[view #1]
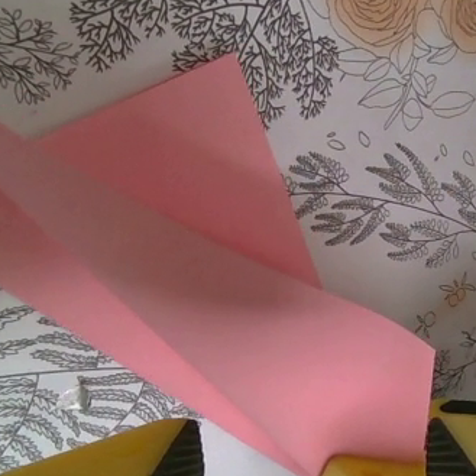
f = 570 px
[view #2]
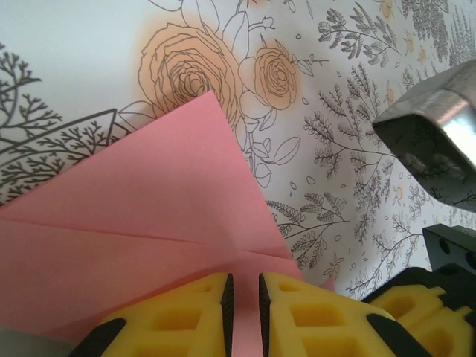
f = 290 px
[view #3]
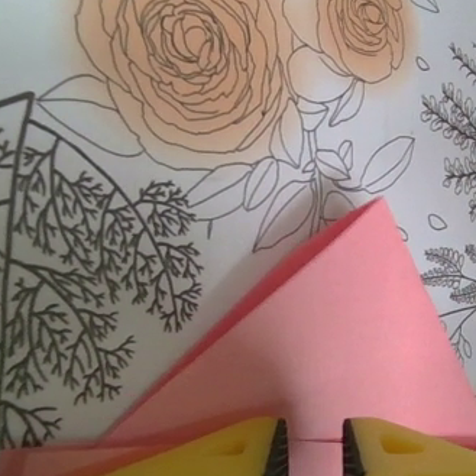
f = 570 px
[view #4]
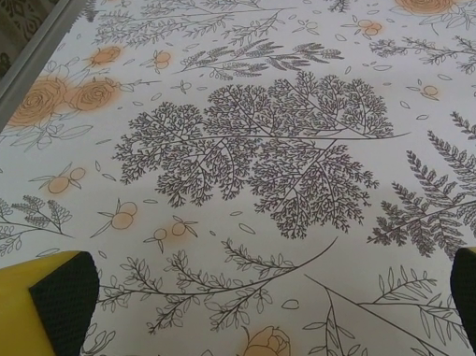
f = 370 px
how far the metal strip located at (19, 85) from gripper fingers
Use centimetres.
approx 26.5 centimetres
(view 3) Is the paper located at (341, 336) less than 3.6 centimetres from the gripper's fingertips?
Yes
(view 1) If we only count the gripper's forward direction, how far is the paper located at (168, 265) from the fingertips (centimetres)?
About 5.2 centimetres along the axis.
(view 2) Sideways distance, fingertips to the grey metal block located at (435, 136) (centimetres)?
About 5.2 centimetres to the right, I think.
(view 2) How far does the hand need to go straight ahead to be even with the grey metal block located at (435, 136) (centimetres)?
Approximately 0.7 centimetres.
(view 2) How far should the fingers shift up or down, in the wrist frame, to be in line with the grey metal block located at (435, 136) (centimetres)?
Roughly 4.8 centimetres up.
